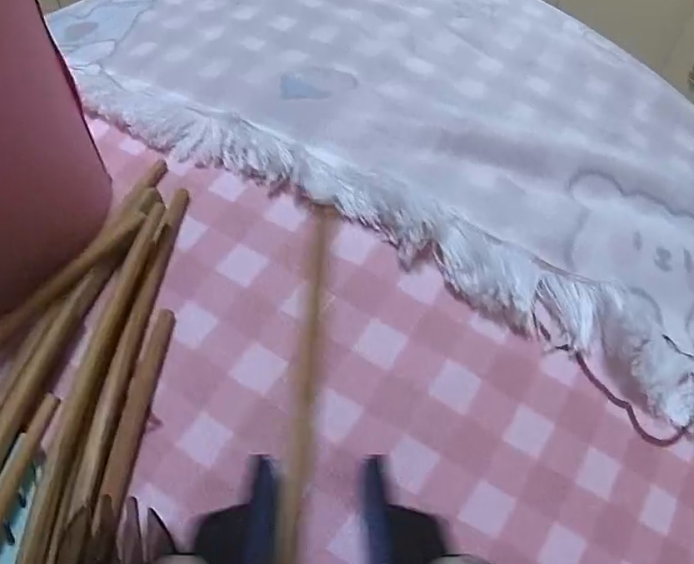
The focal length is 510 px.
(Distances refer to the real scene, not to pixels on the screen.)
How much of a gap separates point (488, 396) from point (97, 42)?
0.24 meters

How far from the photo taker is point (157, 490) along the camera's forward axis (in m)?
0.12

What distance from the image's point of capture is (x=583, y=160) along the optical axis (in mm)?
181

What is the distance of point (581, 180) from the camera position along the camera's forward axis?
175 millimetres

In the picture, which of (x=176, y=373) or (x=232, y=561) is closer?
(x=232, y=561)

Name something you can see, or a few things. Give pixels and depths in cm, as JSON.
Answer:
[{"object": "single chopstick", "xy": [312, 348], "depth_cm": 14.0}, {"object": "white towel", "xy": [482, 123], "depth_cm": 18.8}]

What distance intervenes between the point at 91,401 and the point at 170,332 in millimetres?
30

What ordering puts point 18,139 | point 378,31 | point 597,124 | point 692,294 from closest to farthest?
1. point 18,139
2. point 692,294
3. point 597,124
4. point 378,31

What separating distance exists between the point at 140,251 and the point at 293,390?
0.07m

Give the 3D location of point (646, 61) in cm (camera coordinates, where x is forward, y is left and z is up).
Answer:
(62.7, -44.8, 34.3)

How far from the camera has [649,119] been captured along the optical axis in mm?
202

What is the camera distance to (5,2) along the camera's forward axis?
0.09m

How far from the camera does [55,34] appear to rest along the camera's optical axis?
0.23m

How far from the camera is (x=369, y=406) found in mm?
132

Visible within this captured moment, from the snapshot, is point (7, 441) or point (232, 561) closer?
point (232, 561)

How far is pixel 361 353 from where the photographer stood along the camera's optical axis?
140 millimetres

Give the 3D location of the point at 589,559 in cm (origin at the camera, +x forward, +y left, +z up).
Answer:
(11.1, -6.6, -7.1)

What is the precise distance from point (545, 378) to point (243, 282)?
3.63 inches
